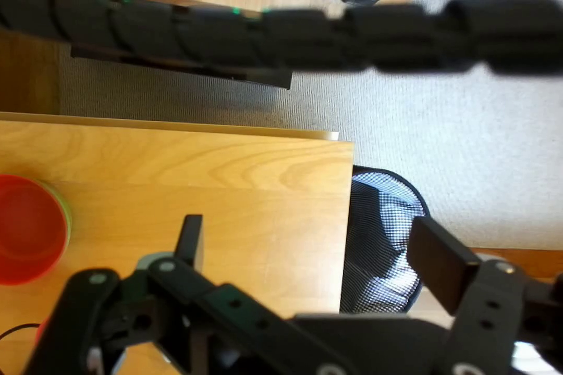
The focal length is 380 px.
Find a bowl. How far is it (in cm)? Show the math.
Location: (8, 229)
Opposite edges: (7, 174), (7, 285)
Apparent span = 285 - 174 = 111 px
Physical span ≈ 11.9 cm
Distance from the camera = focal length · physical span / apparent span = 380 · 11.9 / 111 = 40.7 cm
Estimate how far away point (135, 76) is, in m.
1.17
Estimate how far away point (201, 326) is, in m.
0.09
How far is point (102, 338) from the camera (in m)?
0.09
